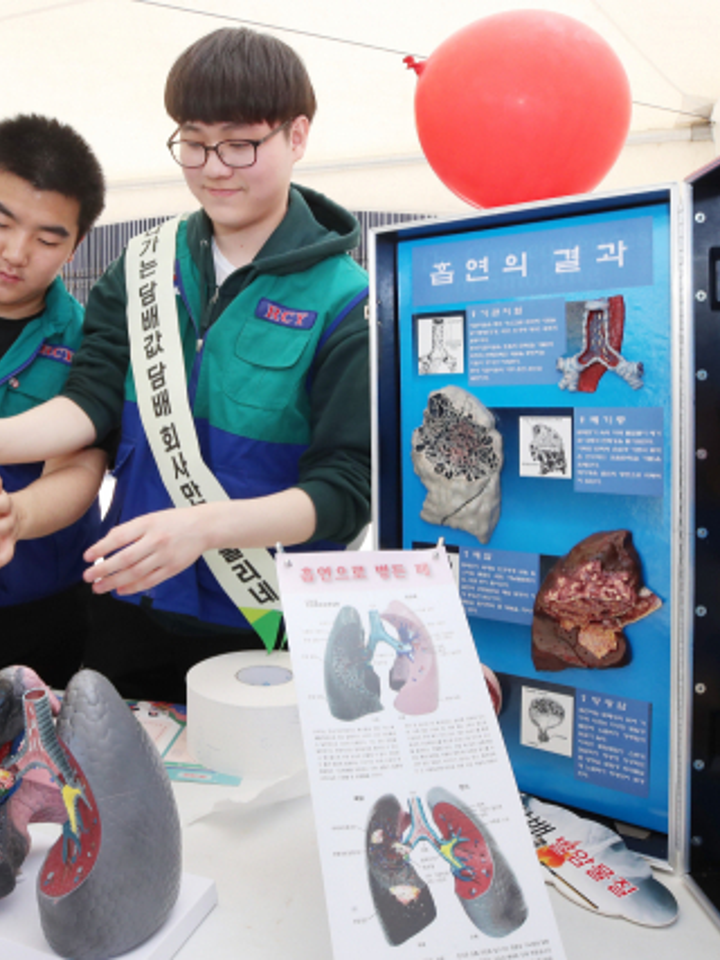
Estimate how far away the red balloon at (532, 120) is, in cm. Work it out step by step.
Edge pixels: (414, 108), (632, 108)
Real size ≈ 23.1 cm
Size in pixels = 632 − 414 = 218 px
Focal length ≈ 780 px
Depth = focal length × real size ÷ size in pixels = 780 × 23.1 ÷ 218 = 82.7 cm
